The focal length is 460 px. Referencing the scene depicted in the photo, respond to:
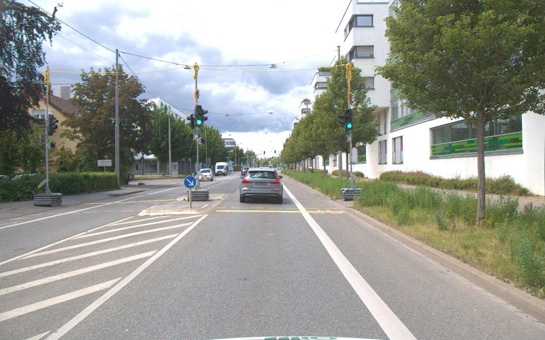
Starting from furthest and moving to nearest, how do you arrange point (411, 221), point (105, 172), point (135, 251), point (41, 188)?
1. point (105, 172)
2. point (41, 188)
3. point (411, 221)
4. point (135, 251)

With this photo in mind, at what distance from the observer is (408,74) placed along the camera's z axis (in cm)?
1051

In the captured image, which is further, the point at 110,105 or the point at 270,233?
the point at 110,105

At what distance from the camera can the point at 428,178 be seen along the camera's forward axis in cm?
2977

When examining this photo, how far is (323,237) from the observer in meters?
10.2

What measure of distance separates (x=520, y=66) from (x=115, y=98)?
119 ft

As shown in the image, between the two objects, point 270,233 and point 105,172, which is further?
point 105,172

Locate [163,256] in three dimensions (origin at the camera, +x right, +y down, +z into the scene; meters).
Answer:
(-1.98, 1.48, 7.99)

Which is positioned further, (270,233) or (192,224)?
(192,224)

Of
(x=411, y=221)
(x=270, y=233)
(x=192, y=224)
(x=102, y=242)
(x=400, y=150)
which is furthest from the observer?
(x=400, y=150)

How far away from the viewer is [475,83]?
10231 millimetres

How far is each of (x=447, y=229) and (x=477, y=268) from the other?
3592 millimetres

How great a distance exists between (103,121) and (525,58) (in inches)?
1444

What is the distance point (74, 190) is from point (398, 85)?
22.3 metres

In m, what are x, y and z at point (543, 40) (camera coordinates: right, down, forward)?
(5.13, -2.33, 8.82)

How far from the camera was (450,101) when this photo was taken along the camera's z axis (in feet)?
36.0

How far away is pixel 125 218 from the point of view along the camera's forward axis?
569 inches

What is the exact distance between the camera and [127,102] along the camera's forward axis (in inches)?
1586

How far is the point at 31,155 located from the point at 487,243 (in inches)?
1766

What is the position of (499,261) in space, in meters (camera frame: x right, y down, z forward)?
(3.19, 1.30, 6.59)

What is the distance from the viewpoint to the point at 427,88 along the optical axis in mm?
11800

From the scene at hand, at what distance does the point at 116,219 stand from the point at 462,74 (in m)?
10.7

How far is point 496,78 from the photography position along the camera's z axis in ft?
29.5
